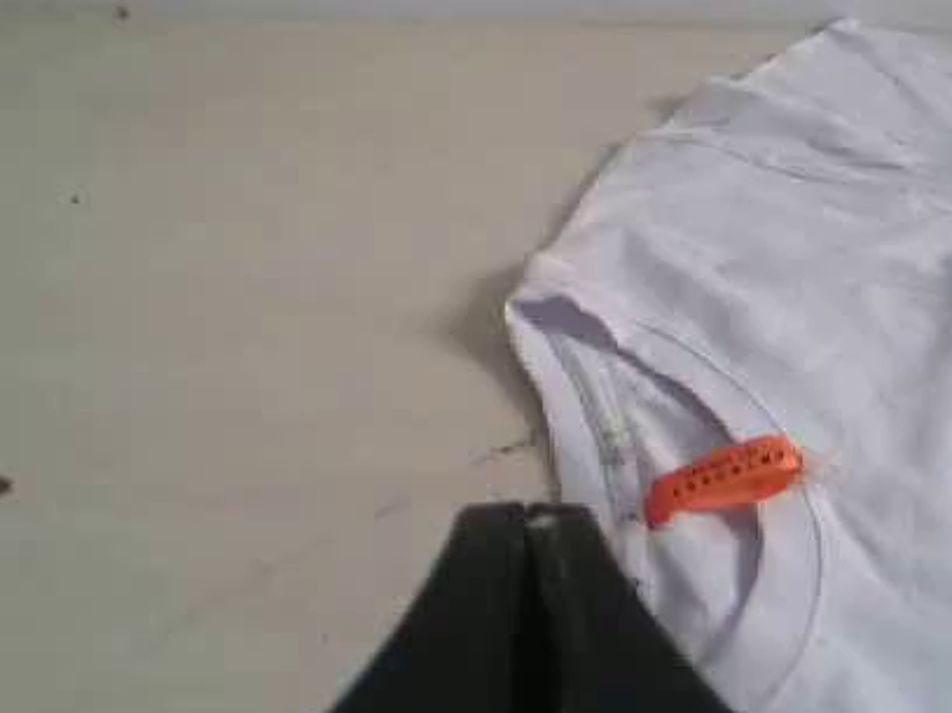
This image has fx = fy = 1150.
Operator: If the camera pans right, does the T-shirt near column 894, row 253 leave the frame later or earlier than whatever is at the centre right now?
(1) later
(2) earlier
Robot: (1)
Operator: Taking max over x of the image's centre point and the T-shirt near column 894, row 253, which would be picked, the centre or the object?
(1) the object
(2) the centre
Robot: (1)
